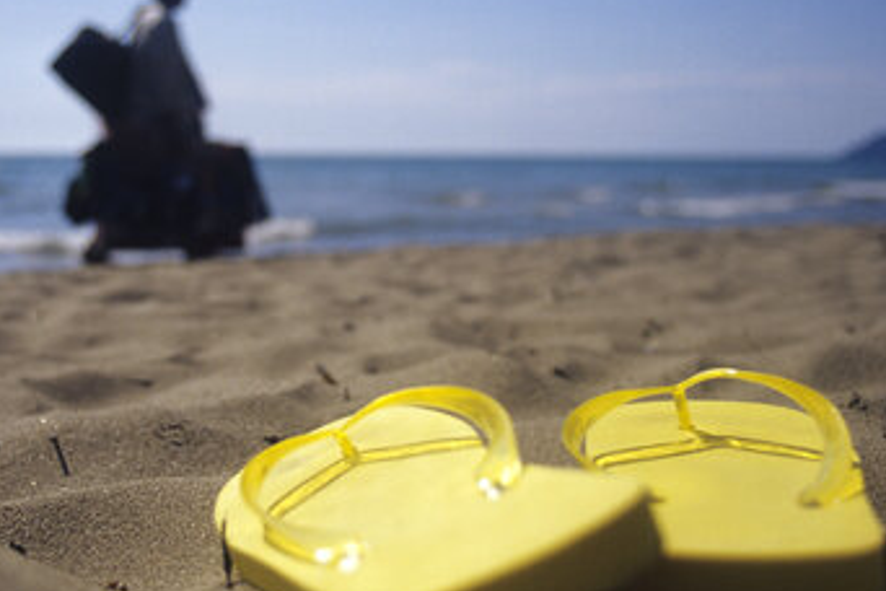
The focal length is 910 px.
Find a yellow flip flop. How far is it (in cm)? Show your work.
Location: (428, 532)
Edges: (216, 517), (656, 543)
Size in pixels = √((656 − 216)² + (543 − 517)²) = 441 px
True size ≈ 15.9 cm
Distance from the camera = focal length × true size / size in pixels = 910 × 15.9 / 441 = 32.8 cm
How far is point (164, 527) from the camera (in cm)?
42.0
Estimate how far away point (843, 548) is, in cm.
32.0
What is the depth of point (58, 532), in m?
0.416
